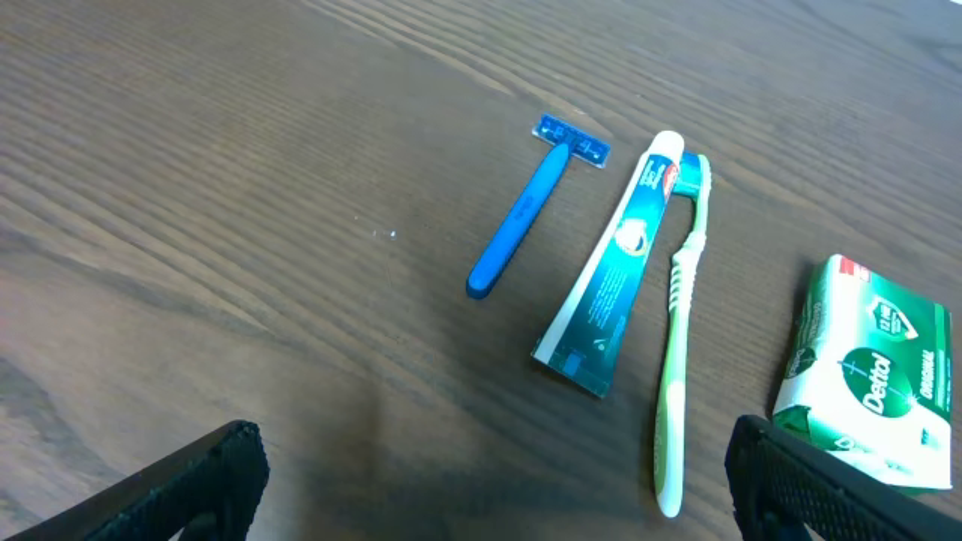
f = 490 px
Along the horizontal axis of the image, is the green Colgate toothpaste tube at column 579, row 344 left or right of the green soap pack at column 863, row 403? Answer in JSON.
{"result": "left"}
Would 0.03 metres of travel straight ahead put the fingertips further forward than the green soap pack at column 863, row 403? Answer in JSON.
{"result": false}
